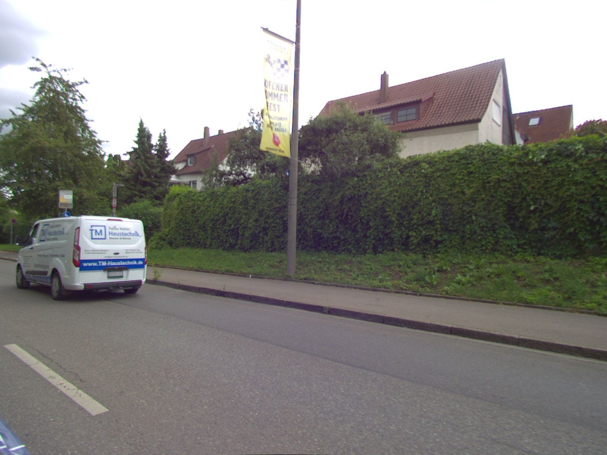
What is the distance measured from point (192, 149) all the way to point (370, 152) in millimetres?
34239

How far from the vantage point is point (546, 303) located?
302 inches

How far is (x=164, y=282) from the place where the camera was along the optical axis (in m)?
8.86

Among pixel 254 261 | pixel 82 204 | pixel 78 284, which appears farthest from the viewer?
pixel 82 204

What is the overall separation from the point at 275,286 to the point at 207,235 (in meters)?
8.38

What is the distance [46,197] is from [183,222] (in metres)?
14.6

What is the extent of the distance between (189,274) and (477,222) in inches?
380

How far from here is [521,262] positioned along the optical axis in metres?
9.35

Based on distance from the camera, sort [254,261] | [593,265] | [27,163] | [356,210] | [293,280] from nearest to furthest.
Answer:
1. [593,265]
2. [293,280]
3. [356,210]
4. [254,261]
5. [27,163]

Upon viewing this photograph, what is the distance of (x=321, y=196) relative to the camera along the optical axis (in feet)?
44.6

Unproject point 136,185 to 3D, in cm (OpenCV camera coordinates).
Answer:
(-1274, -314, 2825)

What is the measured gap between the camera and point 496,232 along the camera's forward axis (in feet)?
33.6

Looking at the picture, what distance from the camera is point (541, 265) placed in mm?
9144

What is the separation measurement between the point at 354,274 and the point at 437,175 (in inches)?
144

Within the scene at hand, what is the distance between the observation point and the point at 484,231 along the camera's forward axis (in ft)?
33.9

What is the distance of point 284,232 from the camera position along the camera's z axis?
14.7m

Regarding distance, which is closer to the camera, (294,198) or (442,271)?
(442,271)

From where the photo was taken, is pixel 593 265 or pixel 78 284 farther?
pixel 593 265

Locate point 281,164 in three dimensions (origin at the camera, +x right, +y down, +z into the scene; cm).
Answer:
(-106, -294, 1827)

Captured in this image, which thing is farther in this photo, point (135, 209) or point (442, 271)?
point (135, 209)

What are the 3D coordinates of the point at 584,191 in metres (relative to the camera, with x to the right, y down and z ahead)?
(6.53, -0.81, 9.11)

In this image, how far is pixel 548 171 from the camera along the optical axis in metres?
9.52

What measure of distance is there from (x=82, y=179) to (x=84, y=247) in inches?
945
